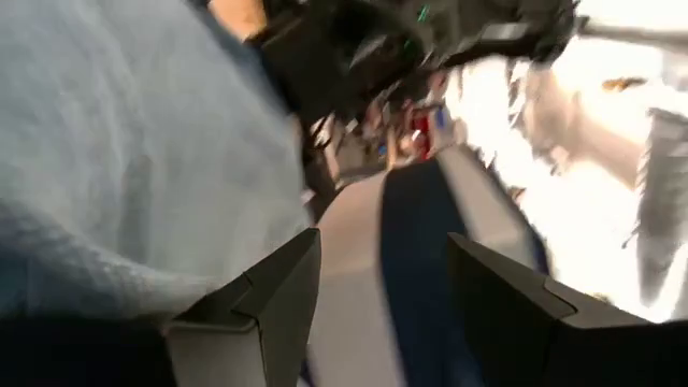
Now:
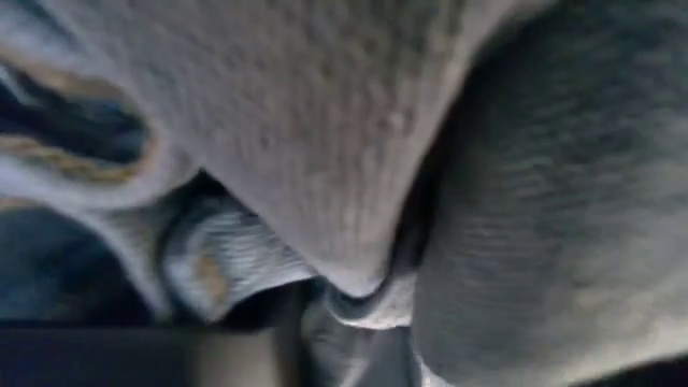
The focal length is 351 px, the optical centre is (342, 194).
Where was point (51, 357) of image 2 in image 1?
on the gripper
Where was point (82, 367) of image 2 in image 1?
on the gripper
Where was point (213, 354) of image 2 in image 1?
on the gripper
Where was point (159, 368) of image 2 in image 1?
on the gripper
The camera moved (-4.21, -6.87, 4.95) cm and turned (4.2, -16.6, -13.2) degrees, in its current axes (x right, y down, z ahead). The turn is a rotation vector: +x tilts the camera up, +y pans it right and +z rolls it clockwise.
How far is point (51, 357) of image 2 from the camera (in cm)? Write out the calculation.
In image 1: it moves with the camera, so can't triangulate
Estimated depth: about 3.7 cm
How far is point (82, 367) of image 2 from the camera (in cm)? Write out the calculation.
In image 1: it moves with the camera, so can't triangulate
Estimated depth: about 3.8 cm
